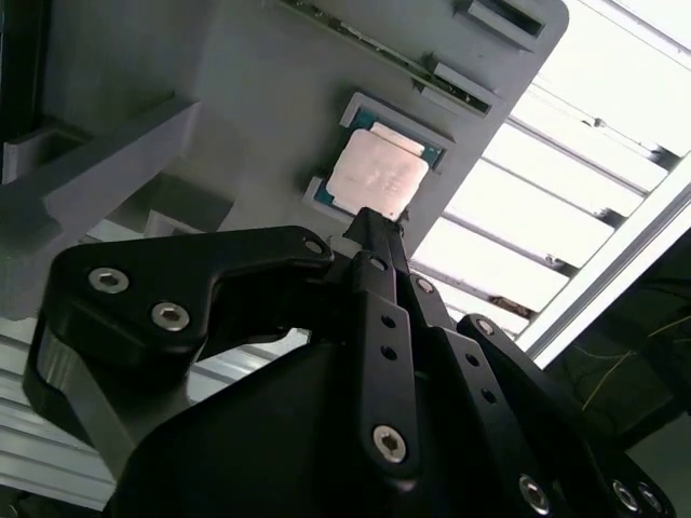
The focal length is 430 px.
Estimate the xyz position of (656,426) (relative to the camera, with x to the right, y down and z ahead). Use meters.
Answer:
(1.091, 0.593, 1.472)

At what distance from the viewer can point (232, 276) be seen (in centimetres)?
9.0

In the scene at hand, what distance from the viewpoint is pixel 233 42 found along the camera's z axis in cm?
20.2

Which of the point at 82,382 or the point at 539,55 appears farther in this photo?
the point at 539,55

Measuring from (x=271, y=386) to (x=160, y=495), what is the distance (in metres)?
0.03

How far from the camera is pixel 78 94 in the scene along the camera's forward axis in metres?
0.22

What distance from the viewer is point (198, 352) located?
7.1 centimetres

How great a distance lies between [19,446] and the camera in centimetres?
39.0

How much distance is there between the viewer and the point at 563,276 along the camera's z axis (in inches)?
10.64

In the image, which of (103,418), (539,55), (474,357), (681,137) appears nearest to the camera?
(103,418)

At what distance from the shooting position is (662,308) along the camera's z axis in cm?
123.6

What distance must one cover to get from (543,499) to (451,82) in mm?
167

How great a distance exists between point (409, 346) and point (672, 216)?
23.8 centimetres

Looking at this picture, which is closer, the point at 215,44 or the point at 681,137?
the point at 215,44

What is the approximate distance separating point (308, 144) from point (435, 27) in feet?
0.27

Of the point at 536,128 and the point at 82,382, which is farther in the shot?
the point at 536,128

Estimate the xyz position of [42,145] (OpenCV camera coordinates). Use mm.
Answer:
(-150, -56, 211)

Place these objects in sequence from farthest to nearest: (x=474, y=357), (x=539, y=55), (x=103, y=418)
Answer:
(x=539, y=55), (x=474, y=357), (x=103, y=418)

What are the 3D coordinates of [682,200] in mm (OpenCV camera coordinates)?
(192, -32, 239)

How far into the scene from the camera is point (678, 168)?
23.0 centimetres

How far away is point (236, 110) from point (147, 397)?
18.1 cm

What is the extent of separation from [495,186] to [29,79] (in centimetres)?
24.6

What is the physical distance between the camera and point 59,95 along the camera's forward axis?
217mm
